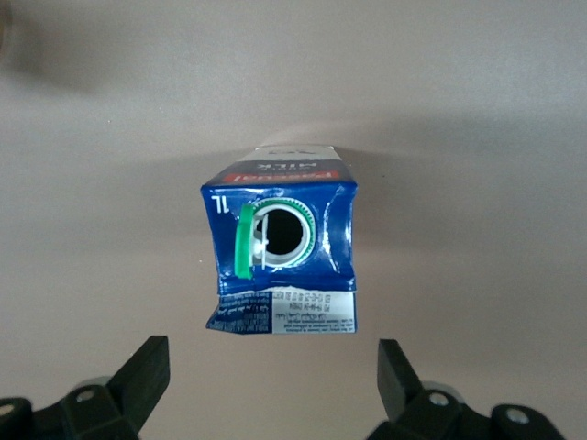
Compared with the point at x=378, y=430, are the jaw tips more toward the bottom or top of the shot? top
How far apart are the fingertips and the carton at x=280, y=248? 0.051 m
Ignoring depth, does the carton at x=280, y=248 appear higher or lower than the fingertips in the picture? higher
